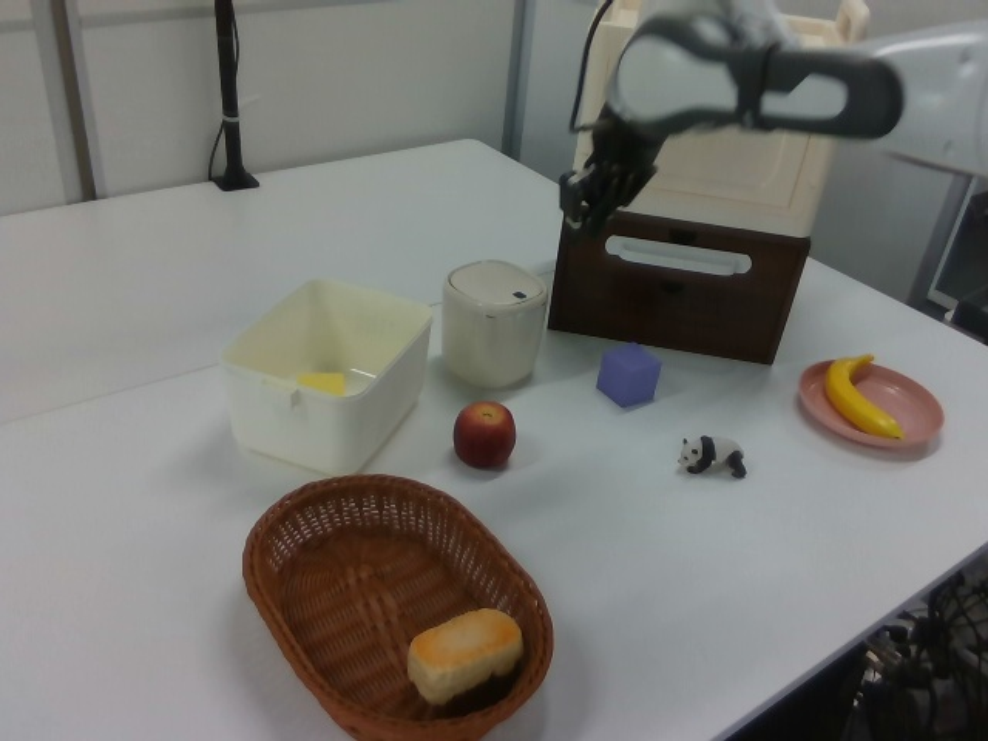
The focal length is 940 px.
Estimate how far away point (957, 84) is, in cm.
64.2
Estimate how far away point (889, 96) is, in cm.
66.1
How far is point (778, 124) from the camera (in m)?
0.72
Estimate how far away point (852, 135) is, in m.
0.68
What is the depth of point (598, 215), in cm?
109.2
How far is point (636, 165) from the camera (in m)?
0.99
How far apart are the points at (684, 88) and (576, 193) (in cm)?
24.8
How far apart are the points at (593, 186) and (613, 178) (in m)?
0.02
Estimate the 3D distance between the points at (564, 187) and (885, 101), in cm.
40.2
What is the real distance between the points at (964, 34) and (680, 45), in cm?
21.2
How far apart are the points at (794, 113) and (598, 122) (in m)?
0.31
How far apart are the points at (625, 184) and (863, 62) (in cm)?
38.9
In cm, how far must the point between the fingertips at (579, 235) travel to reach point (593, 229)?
1.8
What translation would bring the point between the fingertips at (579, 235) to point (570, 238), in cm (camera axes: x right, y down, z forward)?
-1.3, 0.7, -2.4
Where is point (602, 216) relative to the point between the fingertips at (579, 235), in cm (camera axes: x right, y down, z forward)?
2.5, -1.8, -2.0
